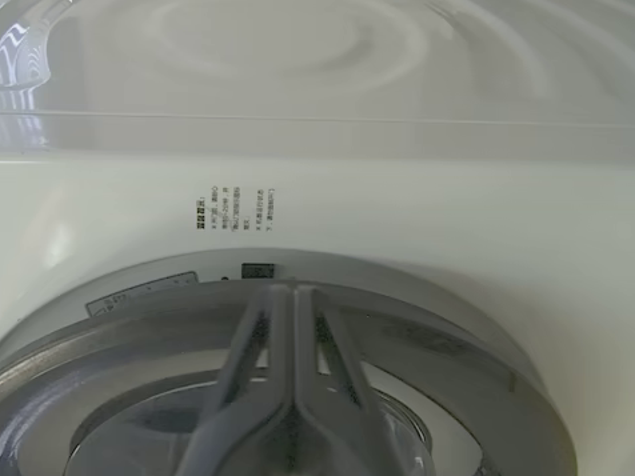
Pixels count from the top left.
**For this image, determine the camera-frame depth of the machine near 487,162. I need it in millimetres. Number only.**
361

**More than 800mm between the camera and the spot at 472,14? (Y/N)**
N.

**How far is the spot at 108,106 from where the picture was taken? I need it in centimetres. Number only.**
38.0

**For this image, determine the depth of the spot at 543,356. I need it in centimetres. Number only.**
45.2

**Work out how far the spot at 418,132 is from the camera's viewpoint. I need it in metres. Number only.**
0.378

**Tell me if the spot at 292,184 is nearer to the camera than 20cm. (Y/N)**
N.

